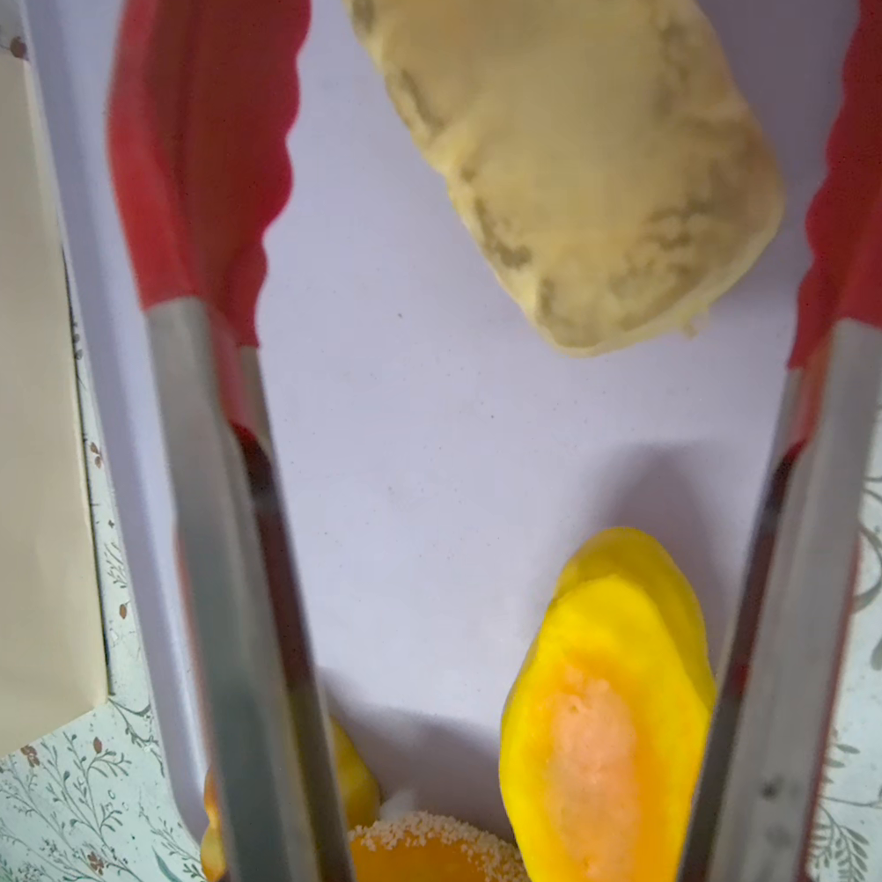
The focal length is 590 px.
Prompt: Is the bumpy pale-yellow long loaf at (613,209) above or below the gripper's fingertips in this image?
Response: above

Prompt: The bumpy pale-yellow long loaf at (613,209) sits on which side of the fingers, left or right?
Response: right

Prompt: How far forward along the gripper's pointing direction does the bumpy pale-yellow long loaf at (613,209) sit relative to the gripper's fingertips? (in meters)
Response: 0.045

